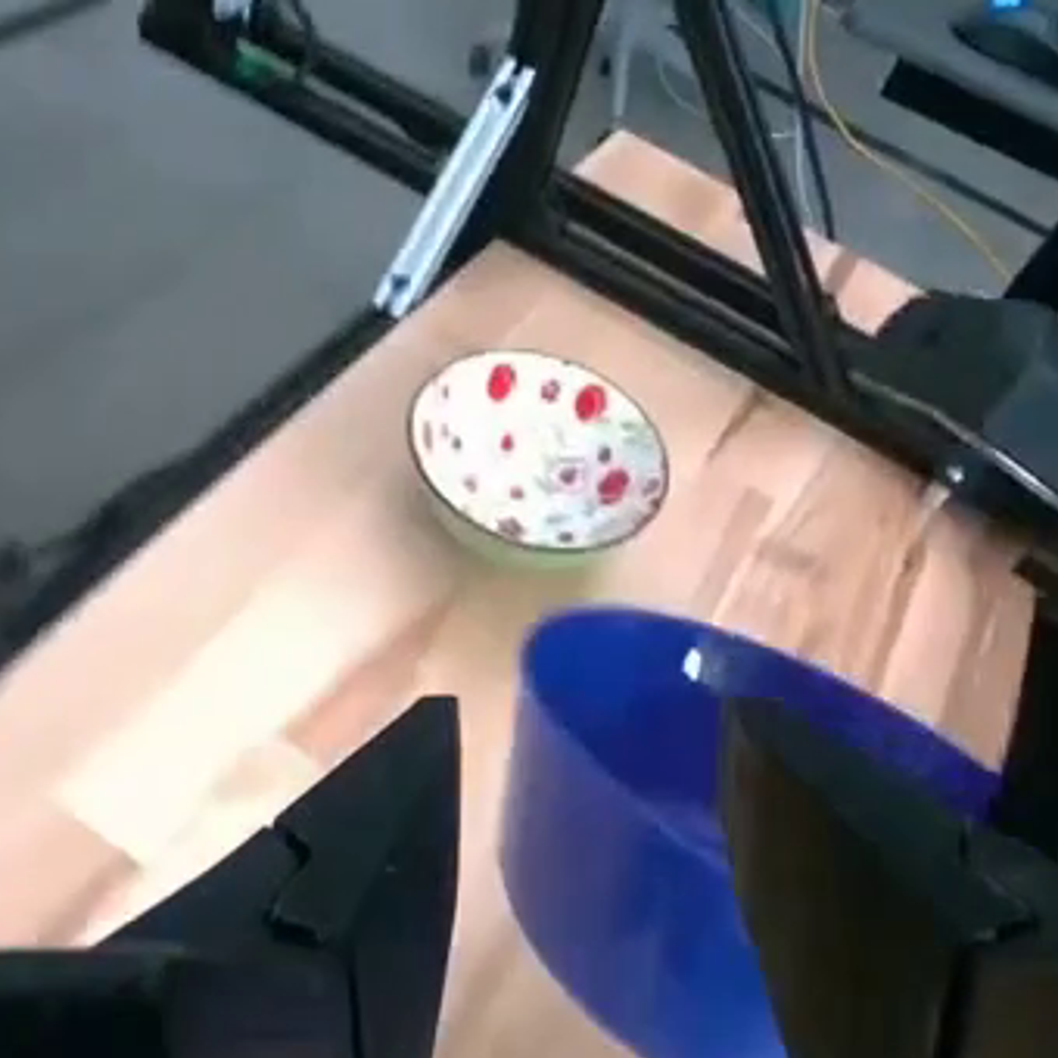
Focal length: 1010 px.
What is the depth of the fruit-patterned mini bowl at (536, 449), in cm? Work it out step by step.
True span ~ 12.0 cm
Opposite edges: (415, 458), (667, 458)
Span in the image = 667 - 415 = 252 px
Depth = focal length * true span / span in the image = 1010 * 12.0 / 252 = 48.1 cm
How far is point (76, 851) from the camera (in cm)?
36.2
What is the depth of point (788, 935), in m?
0.09
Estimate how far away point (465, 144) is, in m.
0.58
